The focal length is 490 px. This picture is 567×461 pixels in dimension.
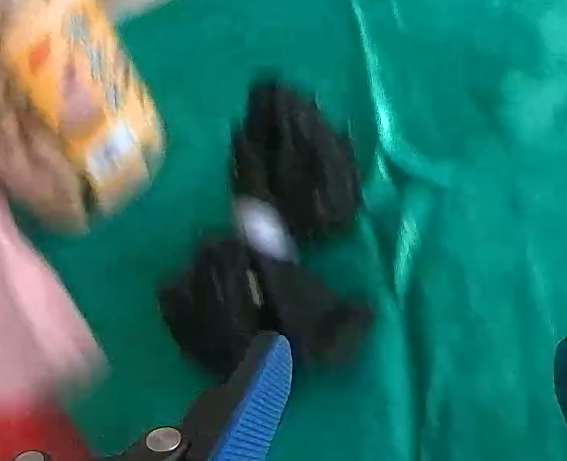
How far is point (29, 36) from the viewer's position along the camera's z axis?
0.227 metres

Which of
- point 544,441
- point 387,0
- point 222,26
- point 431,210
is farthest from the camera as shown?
point 222,26

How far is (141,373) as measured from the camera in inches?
8.15

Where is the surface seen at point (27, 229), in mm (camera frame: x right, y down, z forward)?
(-181, 1, 312)

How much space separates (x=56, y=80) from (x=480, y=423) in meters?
0.260

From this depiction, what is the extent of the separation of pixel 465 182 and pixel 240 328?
114 mm

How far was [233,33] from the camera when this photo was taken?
14.78 inches

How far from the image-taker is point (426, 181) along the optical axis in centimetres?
21.3

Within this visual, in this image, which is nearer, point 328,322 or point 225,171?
point 328,322

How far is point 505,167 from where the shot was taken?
20.2 centimetres

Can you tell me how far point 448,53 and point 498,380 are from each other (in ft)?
0.650

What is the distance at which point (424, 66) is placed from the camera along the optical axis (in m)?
0.267

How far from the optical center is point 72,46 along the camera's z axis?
249 millimetres

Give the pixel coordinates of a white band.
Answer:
[285,235]

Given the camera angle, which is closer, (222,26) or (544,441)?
(544,441)

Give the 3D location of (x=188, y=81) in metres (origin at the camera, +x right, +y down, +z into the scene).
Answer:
(-0.074, -0.107, 0.350)

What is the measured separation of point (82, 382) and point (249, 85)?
0.675 feet

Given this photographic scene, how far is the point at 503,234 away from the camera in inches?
7.19
